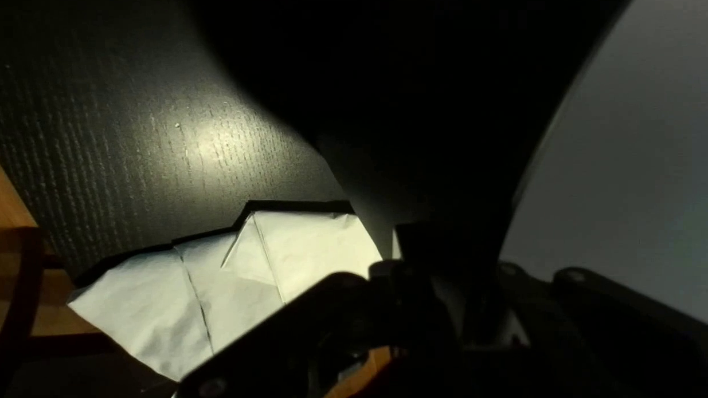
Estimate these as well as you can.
How far back from the lens is the surface at x=101, y=173, in centimeters? Reply in plain English. Around 32.4cm.
What's the depth of the surface at x=194, y=27 in this frame, in centimeters? Reply in plain English. 30.7cm or so.
camera to the surface at x=116, y=150 distance pls
In centimeters, please. Reply in plain English. It's 32.1cm away.
What's the range from the camera to the surface at x=31, y=260, in centimeters? Reply in plain English. Its depth is about 90.7cm.
Is the distance from the camera to the surface at x=71, y=94 smaller than the distance from the camera to the surface at x=34, y=370? yes
i need the depth for the surface at x=67, y=136
In centimeters, please. Reply in plain English. Around 30.3cm.
